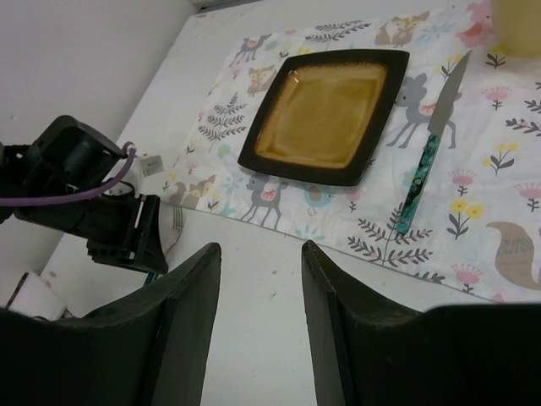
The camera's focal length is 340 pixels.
As far as I can tell, pixel 146,70 is 78.9 cm from the camera.
Of pixel 228,370 and pixel 300,12, the one sitting further away is pixel 300,12.
Pixel 259,325 lies at roughly 38.5 cm from the camera.
The estimated depth of pixel 260,242 from the camera is 43.0 cm.
